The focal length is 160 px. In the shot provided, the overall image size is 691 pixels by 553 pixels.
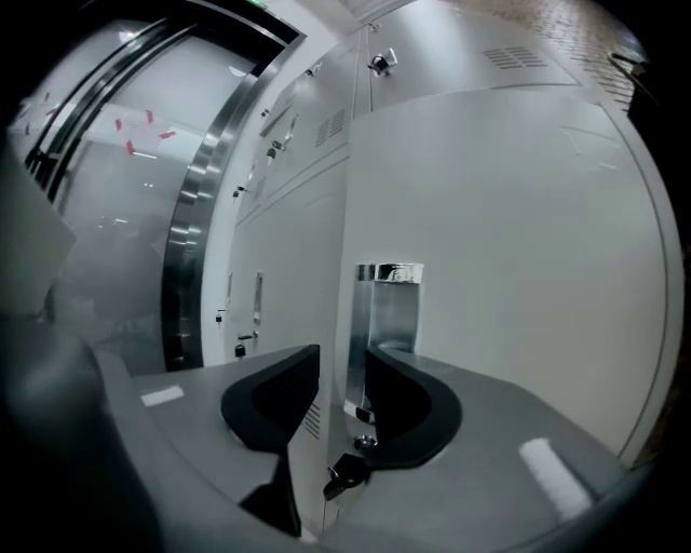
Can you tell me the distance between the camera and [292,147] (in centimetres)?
30.8

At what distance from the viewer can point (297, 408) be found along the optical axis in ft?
0.23

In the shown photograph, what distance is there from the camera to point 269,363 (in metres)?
0.06

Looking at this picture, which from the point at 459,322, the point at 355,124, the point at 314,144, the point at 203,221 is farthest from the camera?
the point at 203,221

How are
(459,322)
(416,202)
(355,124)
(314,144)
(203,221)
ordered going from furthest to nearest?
(203,221) → (314,144) → (355,124) → (416,202) → (459,322)

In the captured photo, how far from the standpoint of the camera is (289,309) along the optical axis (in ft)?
0.76

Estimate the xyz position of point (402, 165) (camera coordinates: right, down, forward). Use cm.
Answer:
(5.5, -10.7, 14.1)

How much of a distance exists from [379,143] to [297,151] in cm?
21.4

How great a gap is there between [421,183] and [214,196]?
71.1 cm

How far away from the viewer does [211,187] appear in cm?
47.9

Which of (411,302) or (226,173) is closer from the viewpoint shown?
(411,302)

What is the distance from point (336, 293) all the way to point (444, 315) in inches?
4.31

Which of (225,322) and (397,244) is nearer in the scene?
(397,244)

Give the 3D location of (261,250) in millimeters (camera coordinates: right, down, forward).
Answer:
(-179, -50, 320)

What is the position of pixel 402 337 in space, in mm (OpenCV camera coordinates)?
(46, 53, 125)

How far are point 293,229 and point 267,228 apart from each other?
0.353 feet

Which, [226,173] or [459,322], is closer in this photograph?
[459,322]

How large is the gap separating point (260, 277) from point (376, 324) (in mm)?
264

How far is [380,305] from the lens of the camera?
139 mm

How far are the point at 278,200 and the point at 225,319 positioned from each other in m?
0.45

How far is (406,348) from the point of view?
121mm

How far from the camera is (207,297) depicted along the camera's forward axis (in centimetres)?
47.5

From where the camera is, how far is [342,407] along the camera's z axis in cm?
15.3
